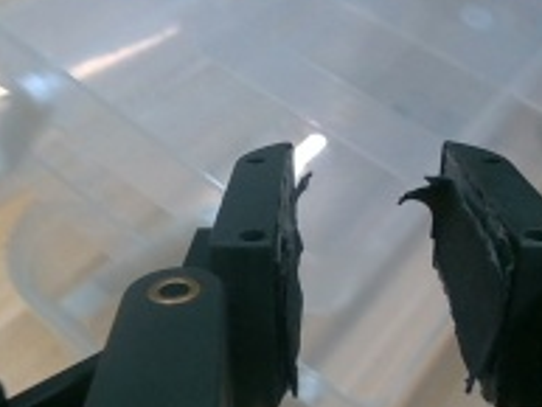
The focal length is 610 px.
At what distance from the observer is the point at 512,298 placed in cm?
7.9

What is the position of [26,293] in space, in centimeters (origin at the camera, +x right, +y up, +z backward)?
(-8.5, -3.2, -22.1)

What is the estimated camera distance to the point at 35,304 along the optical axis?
0.720ft

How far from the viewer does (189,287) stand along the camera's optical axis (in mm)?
78

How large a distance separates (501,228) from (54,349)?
0.275m

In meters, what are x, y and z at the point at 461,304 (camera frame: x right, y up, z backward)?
(0.031, -0.017, -0.098)

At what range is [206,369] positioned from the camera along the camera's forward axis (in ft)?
0.207

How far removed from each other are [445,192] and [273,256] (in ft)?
0.152

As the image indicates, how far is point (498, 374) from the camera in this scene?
83 millimetres

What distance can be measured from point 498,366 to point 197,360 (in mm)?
44

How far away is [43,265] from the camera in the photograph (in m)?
0.220

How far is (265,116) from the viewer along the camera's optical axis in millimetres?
251

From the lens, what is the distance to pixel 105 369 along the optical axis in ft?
0.209

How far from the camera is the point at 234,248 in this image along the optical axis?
81 millimetres

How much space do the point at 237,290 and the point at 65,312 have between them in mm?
147

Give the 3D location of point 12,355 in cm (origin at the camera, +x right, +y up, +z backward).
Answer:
(-12.5, -7.4, -30.8)
